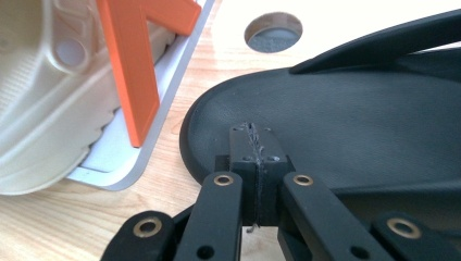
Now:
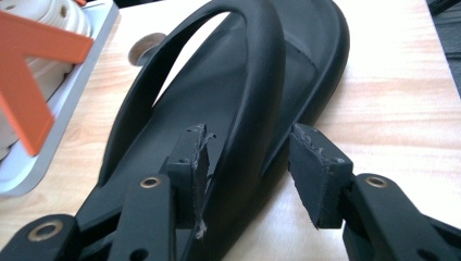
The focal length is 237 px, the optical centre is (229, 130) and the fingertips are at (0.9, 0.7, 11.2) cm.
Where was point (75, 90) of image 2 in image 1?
[180, 68]
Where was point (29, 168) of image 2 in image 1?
[133, 161]
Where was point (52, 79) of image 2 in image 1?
[157, 50]
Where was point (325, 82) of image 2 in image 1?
out of view
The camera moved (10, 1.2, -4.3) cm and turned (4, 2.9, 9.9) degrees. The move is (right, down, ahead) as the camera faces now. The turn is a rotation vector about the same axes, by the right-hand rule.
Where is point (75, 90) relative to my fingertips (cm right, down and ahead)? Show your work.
Match in image 1: (180, 68)
Lens distortion: small
Without the rotation = (180, 68) rotated by (-4, -2.9, -9.9) degrees = (160, 95)
Shift in x = 160 - 75 = 85 px
Pixels from centre = 160 - 229 = -69 px
Depth = (focal length * move right - pixels from centre * move ahead) / shift = (237 * 10 - (-69) * (-4.3)) / 85 = (2370 - 296.7) / 85 = 2073.3 / 85 = 24.4 cm
Right of the camera = (x - centre x) * depth / focal length = (75 - 229) * 24.4 / 237 = -15.9 cm
Down from the camera = (y - centre y) * depth / focal length = (90 - 130) * 24.4 / 237 = -4.1 cm
From the fingertips = (right, down, depth) - fingertips = (-15.9, -4.1, 24.4) - (0.9, 0.7, 11.2) = (-16.8, -4.8, 13.2) cm
Between the fingers? no
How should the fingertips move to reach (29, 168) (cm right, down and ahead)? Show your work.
Match in image 1: (133, 161)
Lens distortion: small
Without the rotation = (133, 161) rotated by (-4, -2.9, -9.9) degrees = (126, 197)
Shift in x = 126 - 29 = 97 px
Pixels from centre = 126 - 229 = -103 px
Depth = (focal length * move right - pixels from centre * move ahead) / shift = (237 * 10 - (-103) * (-4.3)) / 97 = (2370 - 442.9) / 97 = 1927.1 / 97 = 19.9 cm
Right of the camera ≈ -17.0 cm
Down from the camera ≈ 3.2 cm
From the fingertips = (right, down, depth) - fingertips = (-17.0, 3.2, 19.9) - (0.9, 0.7, 11.2) = (-17.9, 2.5, 8.7) cm
Between the fingers? no
